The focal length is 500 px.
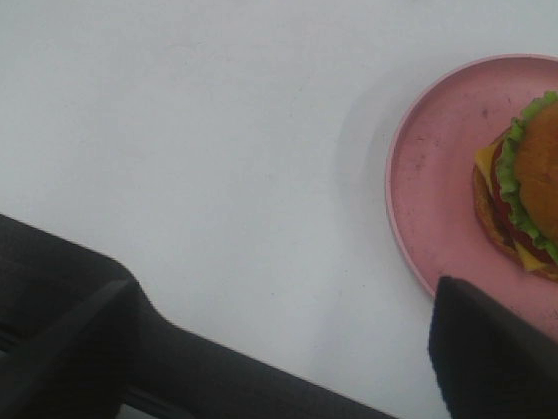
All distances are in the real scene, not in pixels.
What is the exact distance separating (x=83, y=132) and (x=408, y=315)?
0.263 m

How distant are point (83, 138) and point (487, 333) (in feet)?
1.089

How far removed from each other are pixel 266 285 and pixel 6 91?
239mm

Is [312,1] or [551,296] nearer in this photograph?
[551,296]

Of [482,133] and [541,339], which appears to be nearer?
[541,339]

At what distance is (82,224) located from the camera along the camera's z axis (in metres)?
0.348

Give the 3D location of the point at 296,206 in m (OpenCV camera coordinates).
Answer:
(0.012, -0.002, 0.354)

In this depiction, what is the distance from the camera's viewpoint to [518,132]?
0.300 m

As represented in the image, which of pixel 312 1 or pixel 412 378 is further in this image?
pixel 312 1

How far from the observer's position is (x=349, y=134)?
0.368 meters

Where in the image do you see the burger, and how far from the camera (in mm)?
(551, 190), 271 mm

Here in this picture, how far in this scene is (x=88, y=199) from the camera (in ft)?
1.158

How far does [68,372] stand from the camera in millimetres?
85

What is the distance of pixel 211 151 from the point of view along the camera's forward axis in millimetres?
363

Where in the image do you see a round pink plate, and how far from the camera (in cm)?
(436, 206), 35.0 cm

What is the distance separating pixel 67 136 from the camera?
1.192 ft

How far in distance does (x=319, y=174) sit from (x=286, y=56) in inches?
3.87

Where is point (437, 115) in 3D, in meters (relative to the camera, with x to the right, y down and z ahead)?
(0.116, -0.069, 0.363)

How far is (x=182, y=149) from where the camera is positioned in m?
0.363
